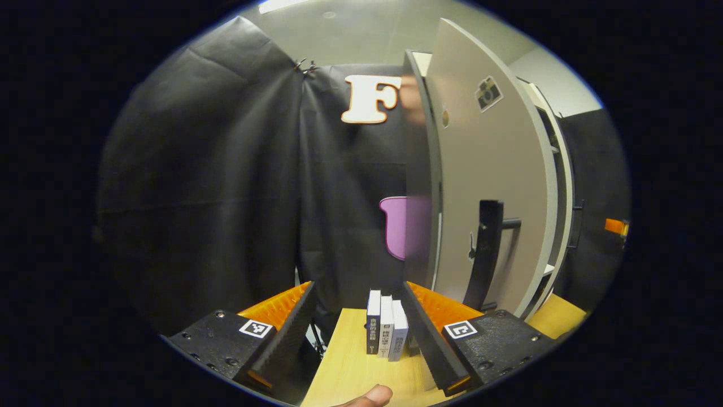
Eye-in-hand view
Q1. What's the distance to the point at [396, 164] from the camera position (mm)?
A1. 663 millimeters

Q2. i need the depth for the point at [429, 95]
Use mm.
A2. 309 millimeters

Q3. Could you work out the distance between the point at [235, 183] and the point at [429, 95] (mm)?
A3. 498 millimeters

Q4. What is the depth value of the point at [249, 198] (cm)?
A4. 39.0 centimeters

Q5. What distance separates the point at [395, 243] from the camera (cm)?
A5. 70.2 centimeters

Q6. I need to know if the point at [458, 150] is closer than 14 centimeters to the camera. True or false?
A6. false

